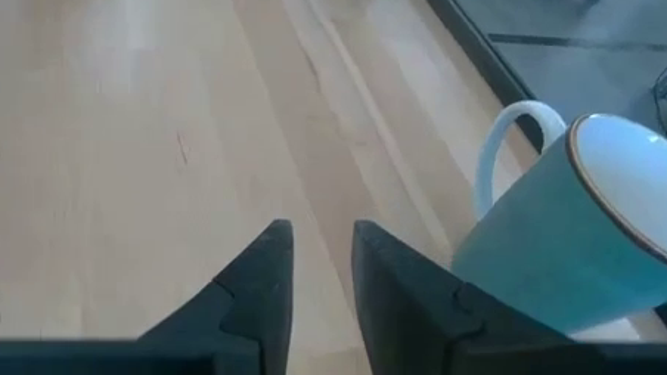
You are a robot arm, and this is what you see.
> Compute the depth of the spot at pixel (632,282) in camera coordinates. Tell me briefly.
23.7cm or so.
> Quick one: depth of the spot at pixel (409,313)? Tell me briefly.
Depth: 7.8cm.
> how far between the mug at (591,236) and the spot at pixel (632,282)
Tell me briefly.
About 2.8cm apart.
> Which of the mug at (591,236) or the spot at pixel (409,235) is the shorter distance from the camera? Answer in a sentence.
That would be the mug at (591,236).
